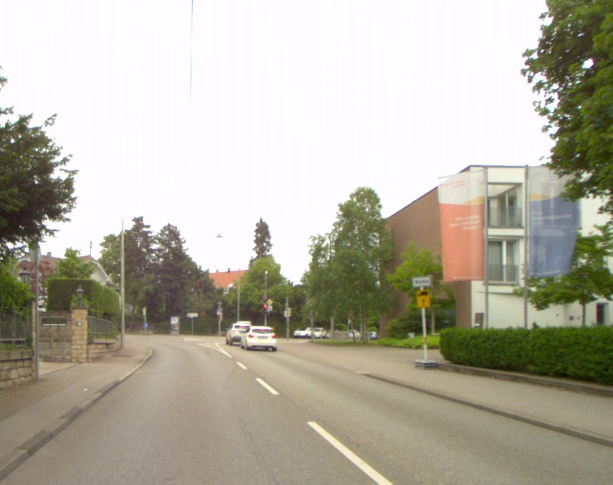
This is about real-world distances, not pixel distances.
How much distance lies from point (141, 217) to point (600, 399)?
7005 cm

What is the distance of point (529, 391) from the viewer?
42.5 feet

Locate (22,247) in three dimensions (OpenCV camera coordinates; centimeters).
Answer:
(-549, 0, 888)

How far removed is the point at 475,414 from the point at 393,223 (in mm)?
33102

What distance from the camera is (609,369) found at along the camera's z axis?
12.1m

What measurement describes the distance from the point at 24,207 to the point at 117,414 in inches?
162

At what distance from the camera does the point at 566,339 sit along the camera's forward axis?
13321mm

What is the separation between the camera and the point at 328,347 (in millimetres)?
33867

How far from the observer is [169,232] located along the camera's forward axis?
73.4 metres

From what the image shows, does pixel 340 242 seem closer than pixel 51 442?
No

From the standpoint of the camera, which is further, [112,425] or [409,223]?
[409,223]

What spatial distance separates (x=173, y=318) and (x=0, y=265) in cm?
5816

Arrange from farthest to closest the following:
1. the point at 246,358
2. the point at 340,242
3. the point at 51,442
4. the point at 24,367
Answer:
the point at 340,242, the point at 246,358, the point at 24,367, the point at 51,442

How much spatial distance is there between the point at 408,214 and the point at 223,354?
20.3 metres

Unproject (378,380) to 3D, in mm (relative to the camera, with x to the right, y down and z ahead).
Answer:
(1949, 3984, 15000)

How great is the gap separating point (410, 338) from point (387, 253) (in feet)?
25.7

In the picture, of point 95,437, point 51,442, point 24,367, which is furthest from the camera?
point 24,367

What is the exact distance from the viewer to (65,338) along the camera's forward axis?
56.1ft

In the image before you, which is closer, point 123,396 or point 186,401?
point 186,401

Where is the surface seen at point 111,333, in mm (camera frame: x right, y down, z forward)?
(-9486, 4256, 22753)

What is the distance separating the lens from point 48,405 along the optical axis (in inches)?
337

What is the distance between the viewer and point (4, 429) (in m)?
6.41

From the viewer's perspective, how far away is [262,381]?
1330 cm
